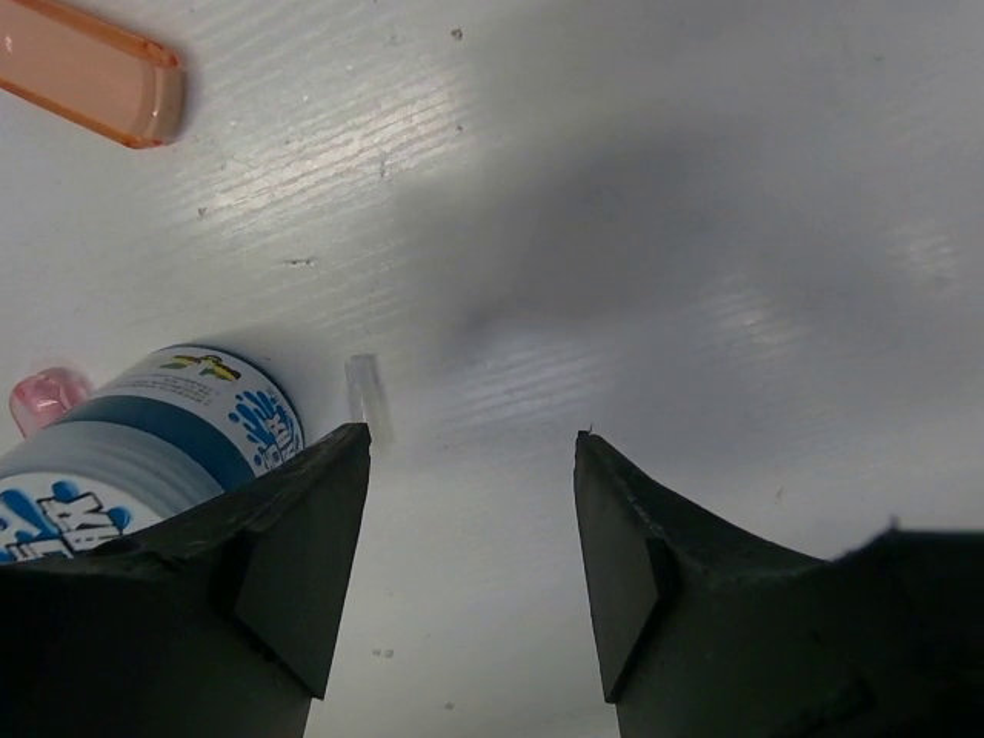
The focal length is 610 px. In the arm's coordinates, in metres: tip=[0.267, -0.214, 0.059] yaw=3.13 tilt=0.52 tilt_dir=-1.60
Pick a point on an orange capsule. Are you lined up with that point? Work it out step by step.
Orange capsule: at (111, 80)
Spot straight below the gripper: (473, 374)
Gap right in the picture ≈ -0.090 m
Gap up in the picture ≈ 0.084 m
Picture right, in the arm's axes = (cos(yaw), sin(yaw)) = (cos(3.13), sin(3.13)) = (-1.000, 0.012)
Picture up, in the arm's axes = (-sin(yaw), cos(yaw)) = (-0.012, -1.000)
Move = gap right × picture right + gap up × picture up = -0.090 × (-1.000, 0.012) + 0.084 × (-0.012, -1.000) = (0.089, -0.085) m
Target = tip + move = (0.267, -0.214) + (0.089, -0.085) = (0.356, -0.299) m
Distance to move = √(0.089² + (-0.085)²) = 0.123 m
Lined up (within 0.02 m)? 0.123 ≥ 0.02, so no
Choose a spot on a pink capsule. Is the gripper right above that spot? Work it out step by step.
Pink capsule: at (49, 392)
Spot straight below the gripper: (473, 374)
Gap right in the picture ≈ -0.135 m
Gap up in the picture ≈ -0.005 m
Picture right, in the arm's axes = (cos(yaw), sin(yaw)) = (cos(3.13), sin(3.13)) = (-1.000, 0.012)
Picture up, in the arm's axes = (-sin(yaw), cos(yaw)) = (-0.012, -1.000)
Move = gap right × picture right + gap up × picture up = -0.135 × (-1.000, 0.012) + (-0.005) × (-0.012, -1.000) = (0.135, 0.003) m
Target = tip + move = (0.267, -0.214) + (0.135, 0.003) = (0.402, -0.211) m
Distance to move = √(0.135² + 0.003²) = 0.135 m
Lined up (within 0.02 m)? 0.135 ≥ 0.02, so no
